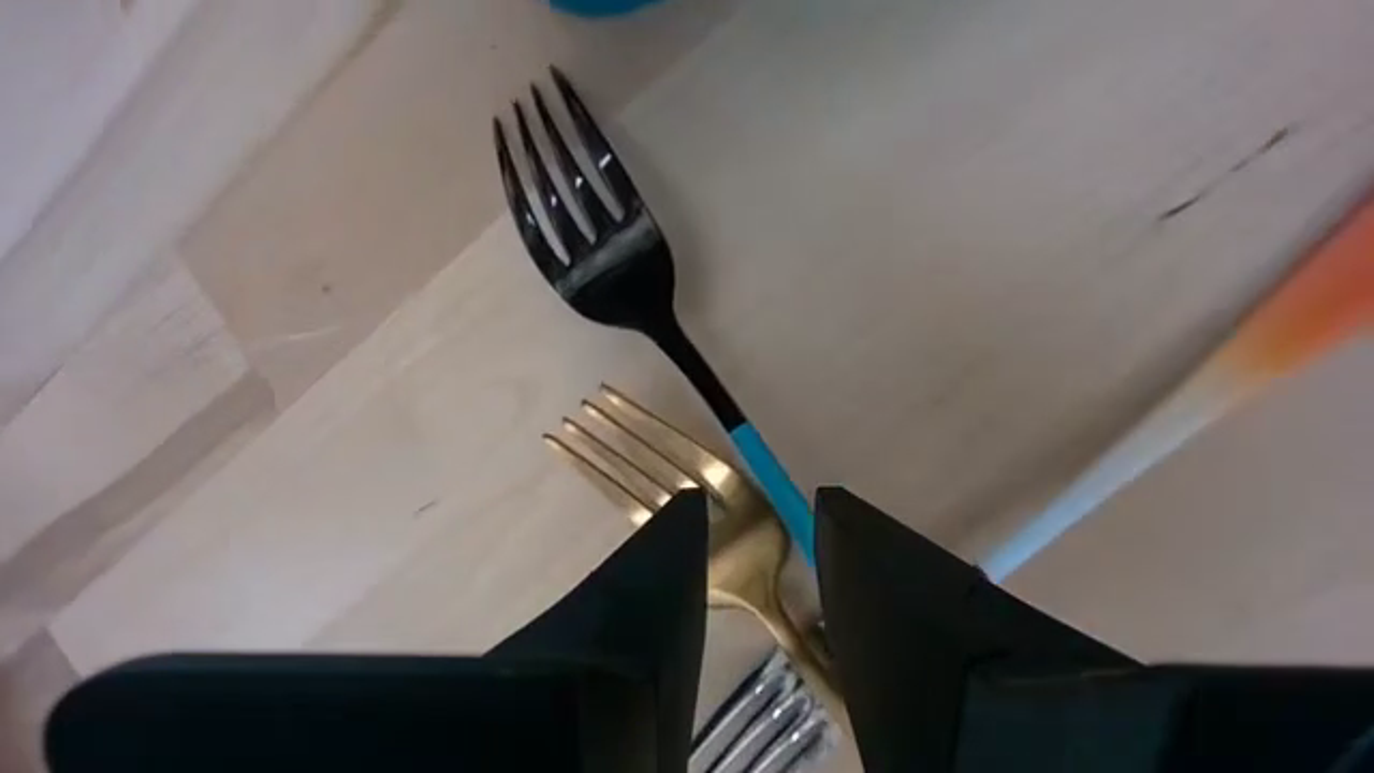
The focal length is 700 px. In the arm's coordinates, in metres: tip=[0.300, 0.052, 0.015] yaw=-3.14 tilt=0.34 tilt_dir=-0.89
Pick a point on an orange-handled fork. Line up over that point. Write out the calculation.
Orange-handled fork: at (1267, 342)
Spot straight below the gripper: (773, 484)
Gap right in the picture ≈ 0.080 m
Gap up in the picture ≈ 0.027 m
Picture right, in the arm's axes = (cos(yaw), sin(yaw)) = (cos(-3.14), sin(-3.14)) = (-1.000, -0.002)
Picture up, in the arm's axes = (-sin(yaw), cos(yaw)) = (0.002, -1.000)
Move = gap right · picture right + gap up · picture up = 0.080 · (-1.000, -0.002) + 0.027 · (0.002, -1.000) = (-0.080, -0.027) m
New position = tip + move = (0.300, 0.052) + (-0.080, -0.027) = (0.220, 0.025) m
Distance to move = √((-0.080)² + (-0.027)²) = 0.084 m
Lined up before moving (within 0.02 m)? 0.084 ≥ 0.02, so no
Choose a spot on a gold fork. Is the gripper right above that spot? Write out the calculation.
Gold fork: at (642, 449)
Spot straight below the gripper: (773, 484)
Gap right in the picture ≈ -0.026 m
Gap up in the picture ≈ 0.005 m
Picture right, in the arm's axes = (cos(yaw), sin(yaw)) = (cos(-3.14), sin(-3.14)) = (-1.000, -0.002)
Picture up, in the arm's axes = (-sin(yaw), cos(yaw)) = (0.002, -1.000)
Move = gap right · picture right + gap up · picture up = -0.026 · (-1.000, -0.002) + 0.005 · (0.002, -1.000) = (0.026, -0.005) m
New position = tip + move = (0.300, 0.052) + (0.026, -0.005) = (0.326, 0.047) m
Distance to move = √(0.026² + (-0.005)²) = 0.026 m
Lined up (within 0.02 m)? 0.026 ≥ 0.02, so no
